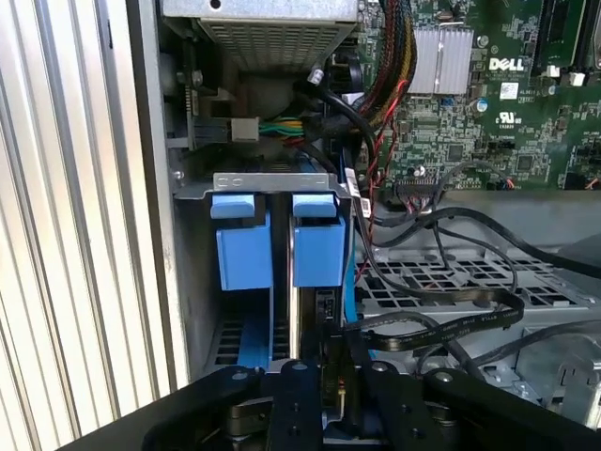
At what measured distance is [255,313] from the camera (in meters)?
0.266

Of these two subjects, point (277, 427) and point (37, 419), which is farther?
point (37, 419)

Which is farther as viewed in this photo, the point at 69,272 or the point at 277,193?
the point at 69,272

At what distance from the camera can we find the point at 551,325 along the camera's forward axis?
23.5 centimetres

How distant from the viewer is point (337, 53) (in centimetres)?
25.1

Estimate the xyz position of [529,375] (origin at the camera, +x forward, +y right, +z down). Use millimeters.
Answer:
(235, 146, 92)

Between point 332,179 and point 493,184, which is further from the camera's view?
point 493,184

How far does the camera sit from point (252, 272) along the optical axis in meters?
0.153

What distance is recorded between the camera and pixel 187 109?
0.482ft

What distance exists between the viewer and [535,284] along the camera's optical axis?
0.272 meters

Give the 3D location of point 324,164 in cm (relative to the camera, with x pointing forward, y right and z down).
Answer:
(23.6, 1.6, -4.2)

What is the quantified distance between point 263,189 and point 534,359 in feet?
0.675

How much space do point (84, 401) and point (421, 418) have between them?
1.160 feet

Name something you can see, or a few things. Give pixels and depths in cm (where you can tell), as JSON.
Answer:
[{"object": "disk", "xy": [315, 248], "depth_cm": 15.1}, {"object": "loose black cables", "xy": [441, 329]}]

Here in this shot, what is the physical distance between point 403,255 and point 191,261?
208mm

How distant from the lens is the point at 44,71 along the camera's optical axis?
261 millimetres

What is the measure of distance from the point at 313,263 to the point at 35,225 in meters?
0.253

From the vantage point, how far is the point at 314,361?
0.110 meters
